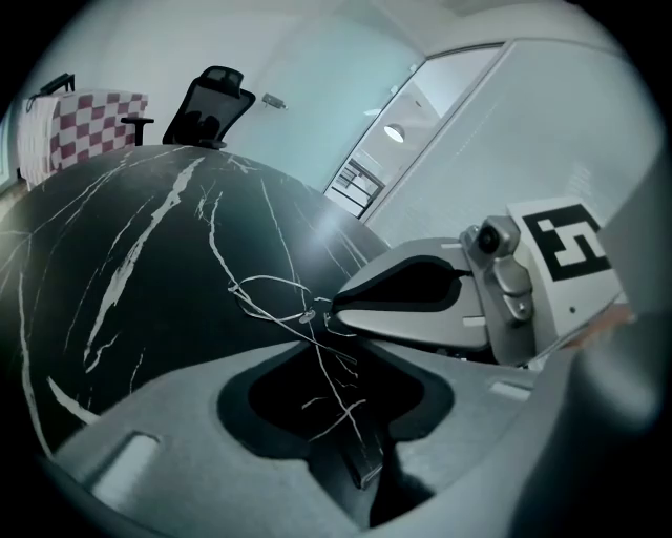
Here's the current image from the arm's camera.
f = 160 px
If you stretched a string from pixel (341, 199) straight to pixel (354, 186), how long would it be?
About 9.2 inches.
Depth estimate for pixel (321, 236), please.
About 11.5 inches.
camera to pixel (238, 139) distance pls
About 40.8 inches.
Which sits closer to the camera, pixel (341, 199) or pixel (278, 129), in this frame?
Pixel (278, 129).
Which has the lower depth value, pixel (354, 186) or pixel (226, 328)?
Pixel (226, 328).
